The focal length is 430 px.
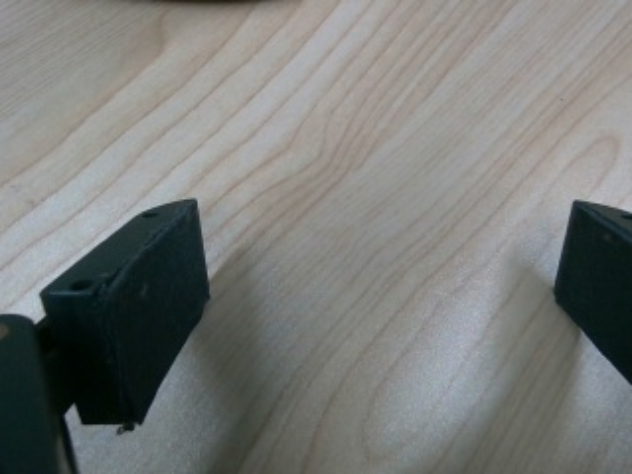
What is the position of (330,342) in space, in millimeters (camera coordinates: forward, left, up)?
(97, -4, -24)

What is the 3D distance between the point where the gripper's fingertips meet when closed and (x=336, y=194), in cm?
1.9

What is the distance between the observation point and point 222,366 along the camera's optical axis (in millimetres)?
97

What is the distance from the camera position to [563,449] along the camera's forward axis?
0.277 ft

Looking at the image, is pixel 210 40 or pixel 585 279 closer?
pixel 585 279

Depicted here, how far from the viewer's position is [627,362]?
6.8 cm

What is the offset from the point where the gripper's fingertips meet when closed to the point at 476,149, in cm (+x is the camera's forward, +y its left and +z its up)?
(0.4, -2.5, 2.6)

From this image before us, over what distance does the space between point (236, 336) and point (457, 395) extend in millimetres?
51

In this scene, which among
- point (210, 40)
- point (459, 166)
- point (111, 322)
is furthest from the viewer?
point (210, 40)

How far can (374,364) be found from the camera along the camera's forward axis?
0.095 m

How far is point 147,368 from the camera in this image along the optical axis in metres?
0.074

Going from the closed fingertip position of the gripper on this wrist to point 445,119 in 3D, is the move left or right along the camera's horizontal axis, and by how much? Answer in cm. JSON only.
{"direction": "right", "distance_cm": 1.8}

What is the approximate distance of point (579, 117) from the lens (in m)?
0.116

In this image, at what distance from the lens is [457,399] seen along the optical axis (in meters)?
0.090

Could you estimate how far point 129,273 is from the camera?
0.069 m

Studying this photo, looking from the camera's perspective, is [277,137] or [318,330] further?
[277,137]

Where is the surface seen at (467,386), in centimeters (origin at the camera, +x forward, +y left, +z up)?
(9.1, -3.3, -3.3)

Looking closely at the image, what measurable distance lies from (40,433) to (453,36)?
0.456ft

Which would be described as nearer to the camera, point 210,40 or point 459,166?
point 459,166

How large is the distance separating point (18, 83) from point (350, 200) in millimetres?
106

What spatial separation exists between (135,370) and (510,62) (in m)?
0.128

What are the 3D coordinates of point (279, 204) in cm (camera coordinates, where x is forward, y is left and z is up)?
(11.2, 0.9, 0.8)

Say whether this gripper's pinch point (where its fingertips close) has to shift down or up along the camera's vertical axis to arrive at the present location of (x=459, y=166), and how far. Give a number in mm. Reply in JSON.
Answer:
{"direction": "up", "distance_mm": 21}

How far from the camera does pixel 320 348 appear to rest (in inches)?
3.82

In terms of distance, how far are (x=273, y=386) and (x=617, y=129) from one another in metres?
0.115

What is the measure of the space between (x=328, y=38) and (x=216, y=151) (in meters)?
0.051

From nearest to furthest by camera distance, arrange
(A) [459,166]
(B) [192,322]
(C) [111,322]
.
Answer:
(C) [111,322]
(B) [192,322]
(A) [459,166]
